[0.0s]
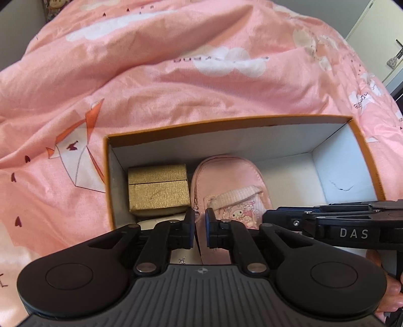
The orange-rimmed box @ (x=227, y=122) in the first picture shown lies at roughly 14.9 centimetres from the camera.
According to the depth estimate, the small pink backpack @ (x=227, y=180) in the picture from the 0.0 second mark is 19.3 centimetres from the camera.
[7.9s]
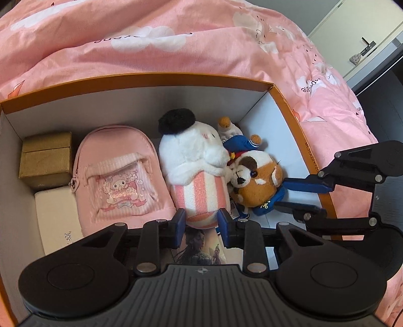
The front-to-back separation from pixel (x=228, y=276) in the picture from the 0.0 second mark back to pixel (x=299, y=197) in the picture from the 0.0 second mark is 20.2 centimetres.
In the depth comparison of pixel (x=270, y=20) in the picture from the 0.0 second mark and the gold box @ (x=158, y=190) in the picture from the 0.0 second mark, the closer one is the gold box @ (x=158, y=190) in the picture from the 0.0 second mark.
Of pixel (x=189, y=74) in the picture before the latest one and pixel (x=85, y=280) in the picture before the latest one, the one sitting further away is pixel (x=189, y=74) in the picture before the latest one.
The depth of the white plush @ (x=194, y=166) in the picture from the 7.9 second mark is 17.5 centimetres.
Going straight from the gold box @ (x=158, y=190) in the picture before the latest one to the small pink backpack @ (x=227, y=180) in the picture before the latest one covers 7.1 centimetres.
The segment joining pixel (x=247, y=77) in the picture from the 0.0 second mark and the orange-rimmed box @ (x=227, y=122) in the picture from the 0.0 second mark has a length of 17.9 centimetres.
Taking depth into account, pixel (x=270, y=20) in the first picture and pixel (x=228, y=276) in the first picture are 46.4 centimetres apart.
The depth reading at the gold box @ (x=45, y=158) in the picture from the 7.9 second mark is 12.7 centimetres.
